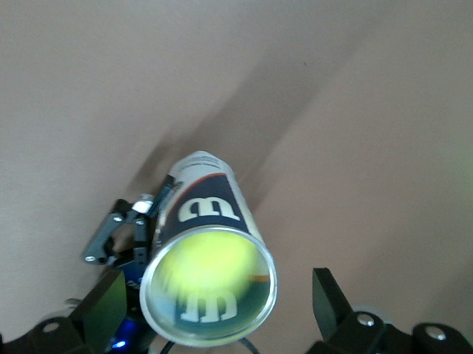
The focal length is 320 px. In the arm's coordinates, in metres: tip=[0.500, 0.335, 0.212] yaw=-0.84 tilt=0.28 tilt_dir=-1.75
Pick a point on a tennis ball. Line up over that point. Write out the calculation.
Tennis ball: pixel (210, 262)
Going straight down, the gripper lands at: (214, 249)
Offset right in the picture: about -0.003 m
Offset up in the picture: about -0.009 m
Picture right, in the arm's axes = (cos(yaw), sin(yaw)) = (cos(-0.84), sin(-0.84)) = (0.667, -0.745)
Picture up, in the arm's axes = (-sin(yaw), cos(yaw)) = (0.745, 0.667)
Move = offset right * picture right + offset up * picture up = -0.003 * (0.667, -0.745) + (-0.009) * (0.745, 0.667) = (-0.009, -0.004) m
New position = tip + move = (0.500, 0.335) + (-0.009, -0.004) = (0.491, 0.331) m
Length of the move = sqrt((-0.009)^2 + (-0.004)^2) = 0.010 m
Lined up already (within 0.02 m)? 0.010 < 0.02, so yes
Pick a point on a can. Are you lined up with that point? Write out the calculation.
Can: pixel (195, 314)
Going straight down, the gripper lands at: (214, 249)
Offset right in the picture: about -0.014 m
Offset up in the picture: about -0.035 m
Picture right, in the arm's axes = (cos(yaw), sin(yaw)) = (cos(-0.84), sin(-0.84)) = (0.667, -0.745)
Picture up, in the arm's axes = (-sin(yaw), cos(yaw)) = (0.745, 0.667)
Move = offset right * picture right + offset up * picture up = -0.014 * (0.667, -0.745) + (-0.035) * (0.745, 0.667) = (-0.035, -0.013) m
New position = tip + move = (0.500, 0.335) + (-0.035, -0.013) = (0.465, 0.322) m
Length of the move = sqrt((-0.035)^2 + (-0.013)^2) = 0.037 m
Lined up (within 0.02 m)? 0.037 >= 0.02, so no
